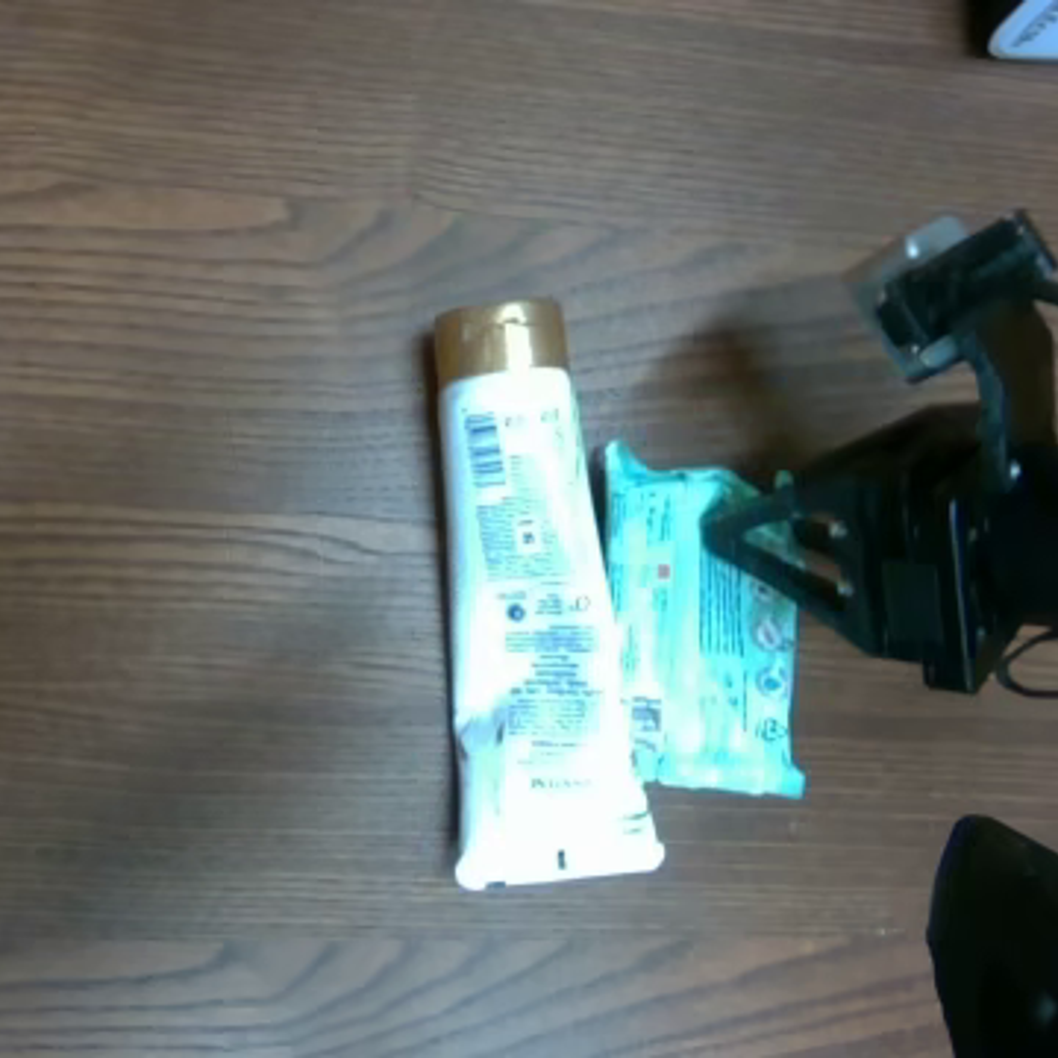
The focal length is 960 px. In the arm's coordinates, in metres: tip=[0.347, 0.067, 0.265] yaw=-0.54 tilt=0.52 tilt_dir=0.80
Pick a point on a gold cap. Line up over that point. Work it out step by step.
Gold cap: at (506, 336)
Where the gripper would land: (317, 653)
Offset right in the image ≈ 0.063 m
Offset up in the image ≈ 0.112 m
Image right, in the arm's axes = (cos(yaw), sin(yaw)) = (cos(-0.54), sin(-0.54)) = (0.858, -0.514)
Image up, in the arm's axes = (-sin(yaw), cos(yaw)) = (0.514, 0.858)
Move = offset right × image right + offset up × image up = 0.063 × (0.858, -0.514) + 0.112 × (0.514, 0.858) = (0.112, 0.064) m
Target = tip + move = (0.347, 0.067) + (0.112, 0.064) = (0.459, 0.131) m
Length of the move = √(0.112² + 0.064²) = 0.129 m
Lined up to begin with (within 0.02 m)? 0.129 ≥ 0.02, so no
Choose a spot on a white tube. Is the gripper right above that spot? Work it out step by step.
White tube: at (559, 824)
Where the gripper would land: (317, 653)
Offset right in the image ≈ 0.087 m
Offset up in the image ≈ -0.059 m
Image right, in the arm's axes = (cos(yaw), sin(yaw)) = (cos(-0.54), sin(-0.54)) = (0.858, -0.514)
Image up, in the arm's axes = (-sin(yaw), cos(yaw)) = (0.514, 0.858)
Move = offset right × image right + offset up × image up = 0.087 × (0.858, -0.514) + (-0.059) × (0.514, 0.858) = (0.044, -0.095) m
Target = tip + move = (0.347, 0.067) + (0.044, -0.095) = (0.391, -0.028) m
Length of the move = √(0.044² + (-0.095)²) = 0.105 m
Lined up (within 0.02 m)? 0.105 ≥ 0.02, so no
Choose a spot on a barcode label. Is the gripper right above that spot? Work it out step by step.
Barcode label: at (480, 424)
Where the gripper would land: (317, 653)
Offset right in the image ≈ 0.055 m
Offset up in the image ≈ 0.082 m
Image right, in the arm's axes = (cos(yaw), sin(yaw)) = (cos(-0.54), sin(-0.54)) = (0.858, -0.514)
Image up, in the arm's axes = (-sin(yaw), cos(yaw)) = (0.514, 0.858)
Move = offset right × image right + offset up × image up = 0.055 × (0.858, -0.514) + 0.082 × (0.514, 0.858) = (0.089, 0.042) m
Target = tip + move = (0.347, 0.067) + (0.089, 0.042) = (0.436, 0.109) m
Length of the move = √(0.089² + 0.042²) = 0.098 m
Lined up (within 0.02 m)? 0.098 ≥ 0.02, so no
